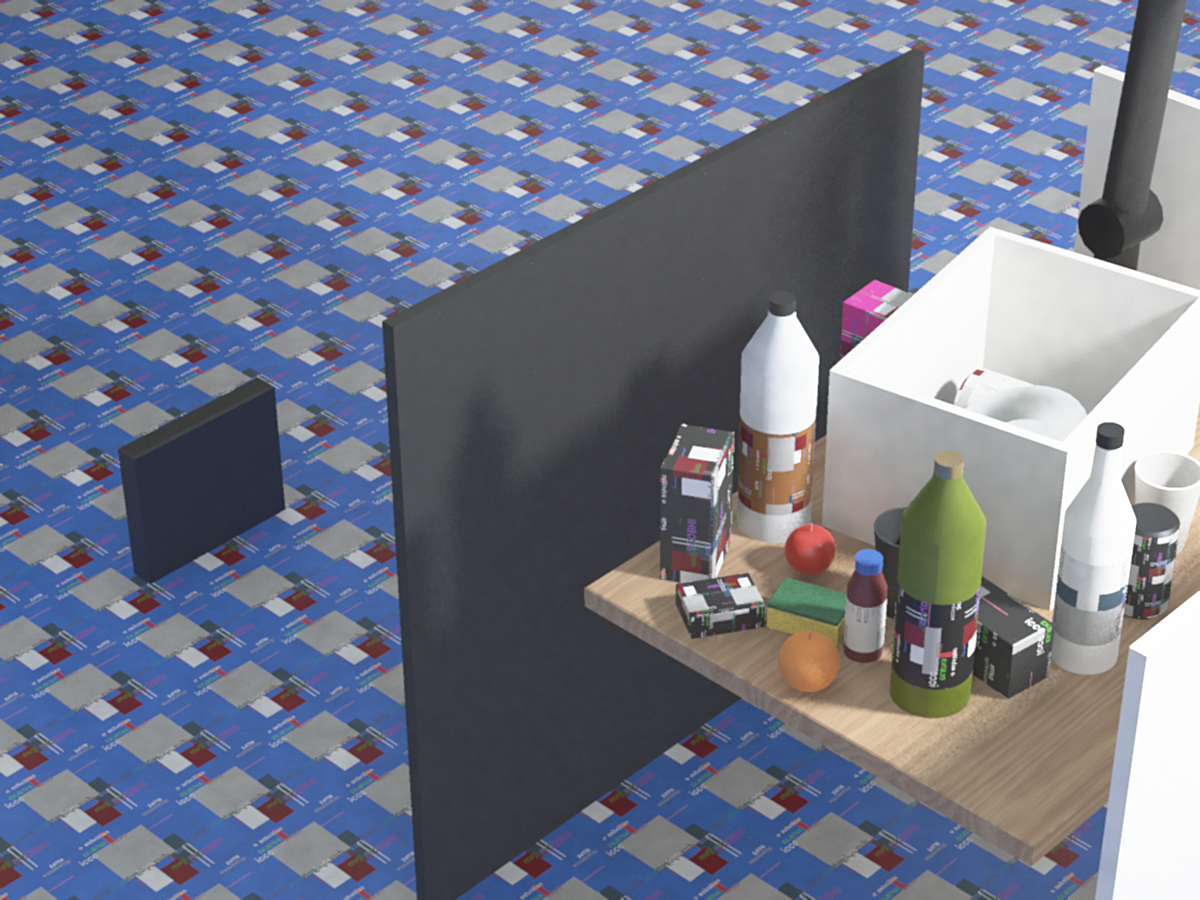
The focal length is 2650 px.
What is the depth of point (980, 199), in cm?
531.7
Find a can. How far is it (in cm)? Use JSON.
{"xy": [1151, 561], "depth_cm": 295.7}
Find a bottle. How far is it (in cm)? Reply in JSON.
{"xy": [938, 594], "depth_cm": 277.2}
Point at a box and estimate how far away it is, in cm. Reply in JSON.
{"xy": [720, 605], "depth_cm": 298.4}
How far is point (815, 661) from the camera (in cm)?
286.6
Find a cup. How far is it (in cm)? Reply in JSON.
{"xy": [1170, 485], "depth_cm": 312.1}
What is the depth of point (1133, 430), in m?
3.071
